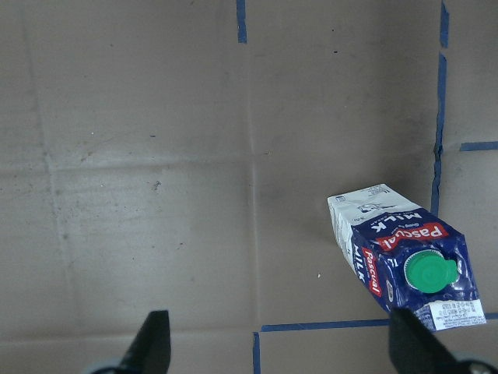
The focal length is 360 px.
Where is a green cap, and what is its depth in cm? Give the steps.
Pixel: (429, 273)
Edge pixels: (406, 260), (450, 282)
Size in the image = sqrt((450 - 406)**2 + (282 - 260)**2) = 49 px
Physical size ~ 3.6 cm
Depth = focal length * physical size / size in the image = 360 * 3.6 / 49 = 26.4 cm
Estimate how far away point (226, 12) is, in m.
0.42
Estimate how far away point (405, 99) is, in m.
0.44
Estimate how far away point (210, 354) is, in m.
0.51
